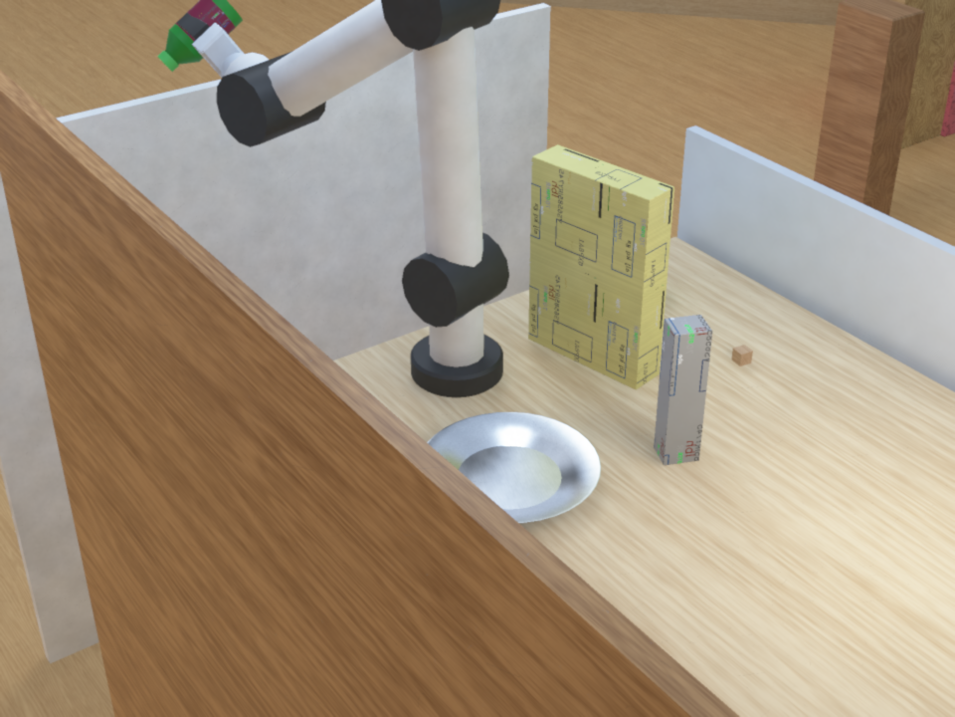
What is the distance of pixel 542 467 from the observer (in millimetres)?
1701

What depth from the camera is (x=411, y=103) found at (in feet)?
7.383

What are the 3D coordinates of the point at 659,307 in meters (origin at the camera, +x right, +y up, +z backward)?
(0.242, 0.068, -1.814)

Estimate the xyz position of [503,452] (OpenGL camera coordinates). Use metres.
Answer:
(0.033, -0.119, -1.727)

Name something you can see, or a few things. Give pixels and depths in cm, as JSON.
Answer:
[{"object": "bottle", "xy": [184, 40], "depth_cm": 192.7}]

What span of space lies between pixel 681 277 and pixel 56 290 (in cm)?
100.3

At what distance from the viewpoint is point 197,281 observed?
43.20 inches

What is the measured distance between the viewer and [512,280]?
8.441 feet

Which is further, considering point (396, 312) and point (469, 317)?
point (396, 312)

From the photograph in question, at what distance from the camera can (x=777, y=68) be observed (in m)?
4.698

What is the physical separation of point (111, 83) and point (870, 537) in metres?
3.638

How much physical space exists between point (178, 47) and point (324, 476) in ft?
3.655

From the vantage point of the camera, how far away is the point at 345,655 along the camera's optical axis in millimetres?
1088

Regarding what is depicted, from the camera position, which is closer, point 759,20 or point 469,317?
point 469,317

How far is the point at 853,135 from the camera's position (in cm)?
351.4

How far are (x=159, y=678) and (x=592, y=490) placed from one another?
57.8cm

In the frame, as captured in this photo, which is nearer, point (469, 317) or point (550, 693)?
point (550, 693)

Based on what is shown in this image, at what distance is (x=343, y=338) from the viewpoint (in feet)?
7.846
